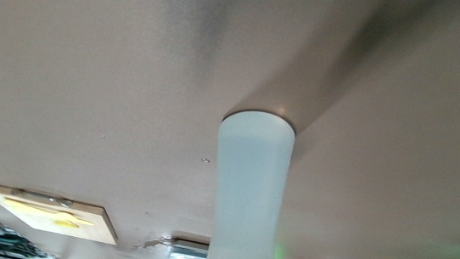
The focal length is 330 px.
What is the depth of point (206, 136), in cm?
33.9
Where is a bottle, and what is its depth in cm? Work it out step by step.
Location: (249, 208)
Opposite edges: (214, 231), (275, 238)
Size in pixels = √((275 − 214)² + (238 − 231)²) = 61 px
True size ≈ 4.8 cm
Depth = focal length × true size / size in pixels = 330 × 4.8 / 61 = 26.0 cm
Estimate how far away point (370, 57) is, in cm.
21.2
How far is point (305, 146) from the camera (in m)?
0.324
